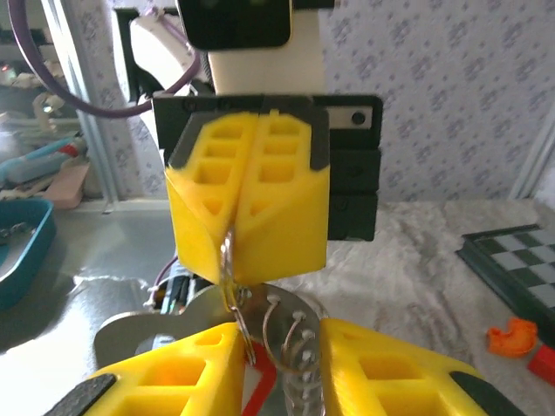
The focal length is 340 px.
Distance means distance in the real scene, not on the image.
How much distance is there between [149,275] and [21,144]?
2.568 ft

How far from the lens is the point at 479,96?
0.738 meters

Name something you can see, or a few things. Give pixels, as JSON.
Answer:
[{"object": "keyring", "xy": [230, 276]}]

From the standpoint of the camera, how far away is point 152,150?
29.33 inches

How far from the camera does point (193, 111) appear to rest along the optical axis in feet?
0.490

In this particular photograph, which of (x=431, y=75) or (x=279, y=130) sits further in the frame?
(x=431, y=75)

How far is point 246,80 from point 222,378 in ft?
0.420

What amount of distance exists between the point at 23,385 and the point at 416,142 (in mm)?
827

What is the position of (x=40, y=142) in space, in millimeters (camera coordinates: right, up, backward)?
(-729, 201, -1040)

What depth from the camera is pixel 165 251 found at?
2.110ft

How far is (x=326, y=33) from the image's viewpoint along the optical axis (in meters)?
0.641

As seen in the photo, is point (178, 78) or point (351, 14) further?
point (351, 14)

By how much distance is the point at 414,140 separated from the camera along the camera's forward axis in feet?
2.569

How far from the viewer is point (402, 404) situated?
0.060 m

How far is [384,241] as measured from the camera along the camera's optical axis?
2.247 ft

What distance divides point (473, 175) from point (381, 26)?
0.449m

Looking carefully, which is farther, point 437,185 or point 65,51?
point 437,185

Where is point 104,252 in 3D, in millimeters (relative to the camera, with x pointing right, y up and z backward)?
(-324, -83, -635)
